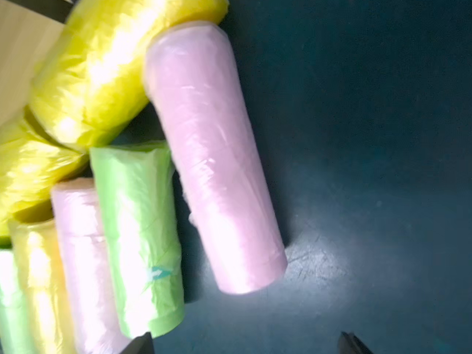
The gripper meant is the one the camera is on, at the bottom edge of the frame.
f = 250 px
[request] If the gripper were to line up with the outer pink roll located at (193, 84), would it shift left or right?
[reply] left
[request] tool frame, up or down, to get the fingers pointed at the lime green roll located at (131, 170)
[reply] up
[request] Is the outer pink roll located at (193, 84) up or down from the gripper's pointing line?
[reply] up
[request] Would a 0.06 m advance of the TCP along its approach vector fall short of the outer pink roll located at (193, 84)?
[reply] yes
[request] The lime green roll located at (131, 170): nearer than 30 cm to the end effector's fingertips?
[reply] yes
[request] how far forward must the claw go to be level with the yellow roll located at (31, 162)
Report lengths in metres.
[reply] 0.108 m
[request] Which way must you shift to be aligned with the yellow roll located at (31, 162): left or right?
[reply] left
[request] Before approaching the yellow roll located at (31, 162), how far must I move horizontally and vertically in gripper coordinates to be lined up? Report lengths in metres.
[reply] 0.150 m left and 0.038 m up
